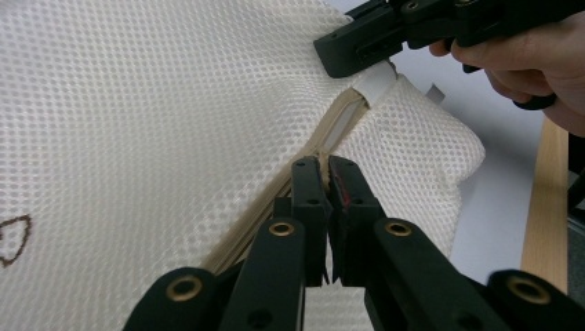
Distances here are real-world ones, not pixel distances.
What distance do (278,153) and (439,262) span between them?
0.079 meters

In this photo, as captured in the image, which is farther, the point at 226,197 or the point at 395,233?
the point at 226,197

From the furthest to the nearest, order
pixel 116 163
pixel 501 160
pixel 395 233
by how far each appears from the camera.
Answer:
pixel 501 160 → pixel 116 163 → pixel 395 233

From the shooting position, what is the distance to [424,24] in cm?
16.0

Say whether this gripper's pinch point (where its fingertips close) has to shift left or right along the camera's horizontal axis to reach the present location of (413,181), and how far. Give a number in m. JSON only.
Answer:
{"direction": "right", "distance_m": 0.054}

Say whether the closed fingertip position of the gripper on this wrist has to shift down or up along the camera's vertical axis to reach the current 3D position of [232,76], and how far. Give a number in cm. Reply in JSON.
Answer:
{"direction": "up", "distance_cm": 5.8}

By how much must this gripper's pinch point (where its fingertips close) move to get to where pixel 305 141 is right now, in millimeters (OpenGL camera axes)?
(-4, 19, -23)

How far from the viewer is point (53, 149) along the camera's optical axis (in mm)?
141

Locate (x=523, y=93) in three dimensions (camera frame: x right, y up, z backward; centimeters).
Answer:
(14.4, 4.6, -18.6)

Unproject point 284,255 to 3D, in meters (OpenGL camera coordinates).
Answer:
(-0.002, -0.019, -0.062)

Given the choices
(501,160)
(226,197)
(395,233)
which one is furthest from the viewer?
(501,160)

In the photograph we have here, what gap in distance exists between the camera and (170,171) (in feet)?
0.453

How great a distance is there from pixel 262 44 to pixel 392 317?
0.159 meters

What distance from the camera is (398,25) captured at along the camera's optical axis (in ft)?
0.543

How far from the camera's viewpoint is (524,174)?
226 mm

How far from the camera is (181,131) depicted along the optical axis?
0.515 feet

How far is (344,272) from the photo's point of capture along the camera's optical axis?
0.077m

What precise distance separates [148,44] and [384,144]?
14.1 cm

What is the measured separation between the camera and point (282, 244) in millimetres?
65

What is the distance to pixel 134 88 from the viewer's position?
16.4cm

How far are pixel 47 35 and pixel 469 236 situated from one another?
0.858 ft

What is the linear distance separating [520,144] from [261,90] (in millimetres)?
221

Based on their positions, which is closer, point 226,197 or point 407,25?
point 226,197

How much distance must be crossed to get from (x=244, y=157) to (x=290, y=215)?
0.167 ft

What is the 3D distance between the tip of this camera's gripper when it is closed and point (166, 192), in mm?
65

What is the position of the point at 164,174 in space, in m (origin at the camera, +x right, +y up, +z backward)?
(-0.059, -0.004, -0.137)
